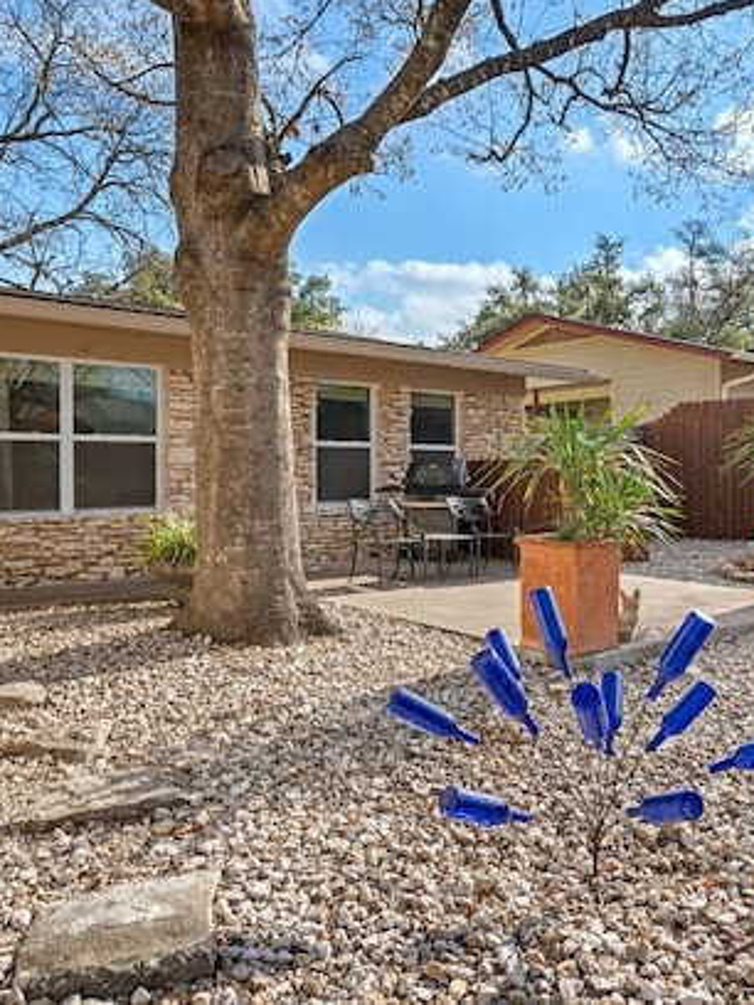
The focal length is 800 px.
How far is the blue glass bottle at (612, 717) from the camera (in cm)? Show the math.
Opposite edges: (609, 670), (614, 753)
True size ≈ 22.4 cm
Size in pixels = sqrt((614 - 609)^2 + (753 - 670)^2) = 83 px
Distance = focal length * true size / size in pixels = 800 * 22.4 / 83 = 215.9 cm
